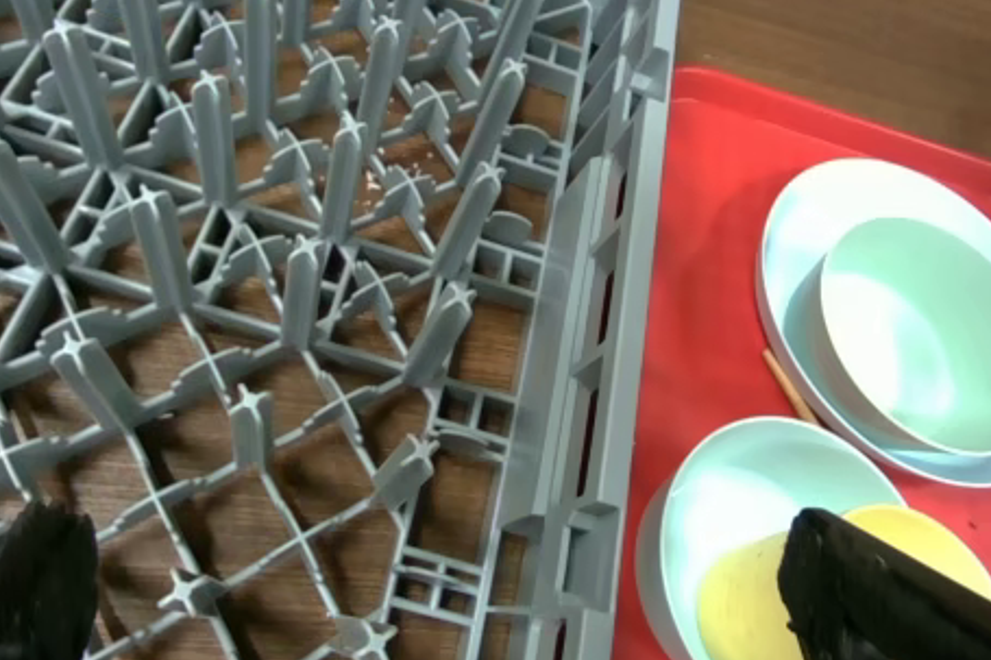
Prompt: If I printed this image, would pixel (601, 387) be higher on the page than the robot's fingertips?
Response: yes

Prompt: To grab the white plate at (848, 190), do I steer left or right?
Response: right

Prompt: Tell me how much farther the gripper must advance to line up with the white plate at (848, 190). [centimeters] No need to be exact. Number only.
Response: 32

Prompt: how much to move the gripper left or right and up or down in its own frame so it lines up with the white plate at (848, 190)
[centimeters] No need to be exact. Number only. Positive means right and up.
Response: [23, -5]

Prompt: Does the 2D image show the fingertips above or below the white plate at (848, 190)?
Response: below

